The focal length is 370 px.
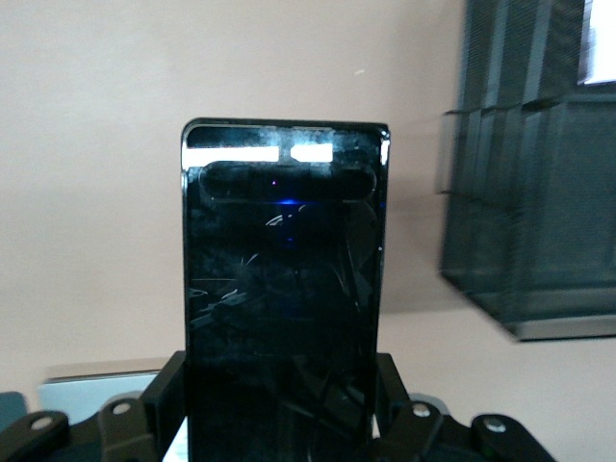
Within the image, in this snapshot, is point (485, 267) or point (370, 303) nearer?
point (370, 303)

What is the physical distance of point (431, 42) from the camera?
390 mm

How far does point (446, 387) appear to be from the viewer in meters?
0.506

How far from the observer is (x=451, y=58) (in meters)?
0.396

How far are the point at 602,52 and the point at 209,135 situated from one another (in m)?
0.382

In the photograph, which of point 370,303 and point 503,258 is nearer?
point 370,303

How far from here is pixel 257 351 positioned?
0.458 ft

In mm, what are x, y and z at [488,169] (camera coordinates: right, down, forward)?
(164, -58, 341)

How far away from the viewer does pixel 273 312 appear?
0.138 meters

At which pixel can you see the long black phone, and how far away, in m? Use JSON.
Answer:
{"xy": [284, 289], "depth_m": 0.137}

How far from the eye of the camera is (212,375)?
0.460 ft

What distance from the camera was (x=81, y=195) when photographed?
0.384m

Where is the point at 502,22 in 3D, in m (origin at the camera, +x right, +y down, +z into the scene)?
(0.167, -0.182, 0.320)

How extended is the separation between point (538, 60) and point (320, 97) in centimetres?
19.7

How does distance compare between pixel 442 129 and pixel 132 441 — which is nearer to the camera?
pixel 132 441

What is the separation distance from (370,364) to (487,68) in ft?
1.050

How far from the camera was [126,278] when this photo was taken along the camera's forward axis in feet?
1.351

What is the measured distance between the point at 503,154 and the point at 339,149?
0.811 feet
